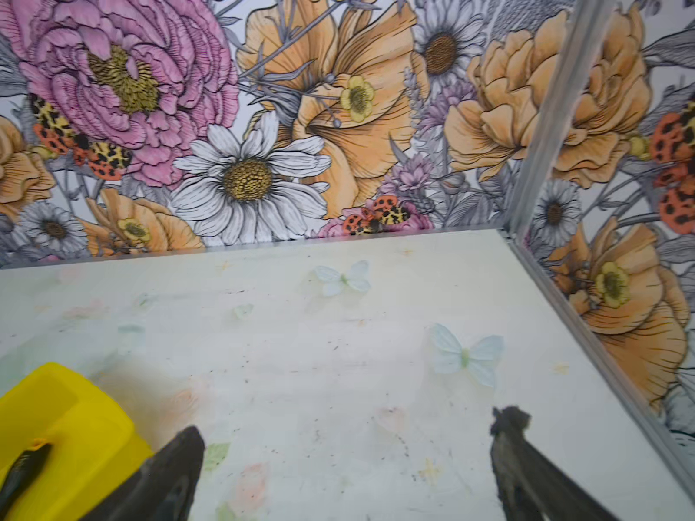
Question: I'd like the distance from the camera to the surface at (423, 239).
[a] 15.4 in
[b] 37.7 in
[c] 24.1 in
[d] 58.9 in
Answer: c

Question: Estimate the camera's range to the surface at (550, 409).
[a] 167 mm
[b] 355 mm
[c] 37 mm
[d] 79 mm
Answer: b

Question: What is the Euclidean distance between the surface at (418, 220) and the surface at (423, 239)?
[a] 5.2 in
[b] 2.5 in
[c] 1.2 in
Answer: b

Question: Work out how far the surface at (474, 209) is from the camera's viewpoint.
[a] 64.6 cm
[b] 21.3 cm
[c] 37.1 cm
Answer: a

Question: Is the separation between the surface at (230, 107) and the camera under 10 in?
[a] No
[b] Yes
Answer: a

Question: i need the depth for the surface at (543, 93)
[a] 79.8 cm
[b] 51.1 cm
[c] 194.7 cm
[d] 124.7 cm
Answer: b

